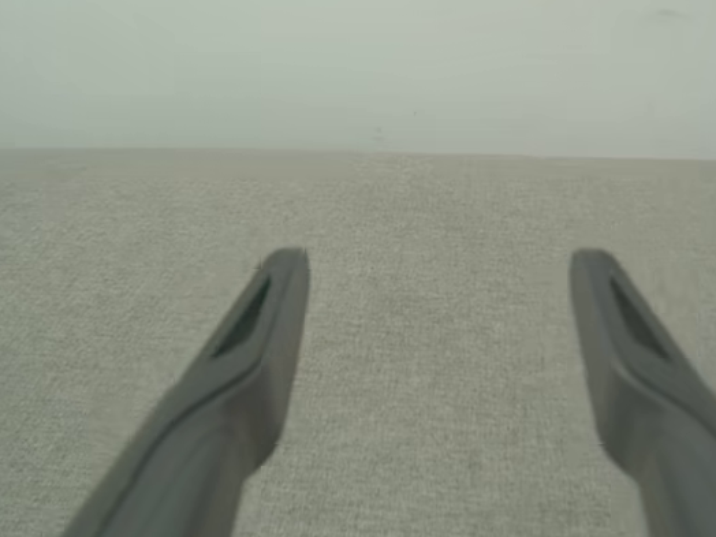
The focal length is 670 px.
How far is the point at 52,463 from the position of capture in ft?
0.938

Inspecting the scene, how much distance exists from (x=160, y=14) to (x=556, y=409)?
566mm

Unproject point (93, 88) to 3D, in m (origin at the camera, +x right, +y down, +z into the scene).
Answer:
(-0.276, -0.191, 0.725)

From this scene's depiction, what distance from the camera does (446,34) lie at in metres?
0.618

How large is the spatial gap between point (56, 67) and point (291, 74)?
0.825 feet

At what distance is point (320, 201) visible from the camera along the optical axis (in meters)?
0.443

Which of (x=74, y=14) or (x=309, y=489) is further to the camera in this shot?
(x=74, y=14)

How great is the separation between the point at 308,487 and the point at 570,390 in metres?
0.117

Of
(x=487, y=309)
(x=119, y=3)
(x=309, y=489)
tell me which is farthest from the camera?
(x=119, y=3)

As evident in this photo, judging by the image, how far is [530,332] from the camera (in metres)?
0.318

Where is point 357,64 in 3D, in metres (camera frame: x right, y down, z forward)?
(-0.001, -0.201, 0.652)

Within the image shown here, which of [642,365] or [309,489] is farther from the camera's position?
[309,489]

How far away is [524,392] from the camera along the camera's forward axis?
0.288 meters

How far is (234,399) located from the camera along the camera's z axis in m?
0.081

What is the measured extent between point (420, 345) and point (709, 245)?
0.622 feet

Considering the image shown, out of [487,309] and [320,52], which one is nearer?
[487,309]

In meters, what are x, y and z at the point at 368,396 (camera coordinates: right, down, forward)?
(0.005, 0.055, 0.296)

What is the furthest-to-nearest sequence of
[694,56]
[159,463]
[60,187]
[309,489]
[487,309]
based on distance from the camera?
[694,56]
[60,187]
[487,309]
[309,489]
[159,463]

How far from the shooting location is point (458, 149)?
0.681 meters

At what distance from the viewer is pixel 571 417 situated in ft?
0.903

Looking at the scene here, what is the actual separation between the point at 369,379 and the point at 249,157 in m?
0.277

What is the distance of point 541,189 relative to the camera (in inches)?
17.44
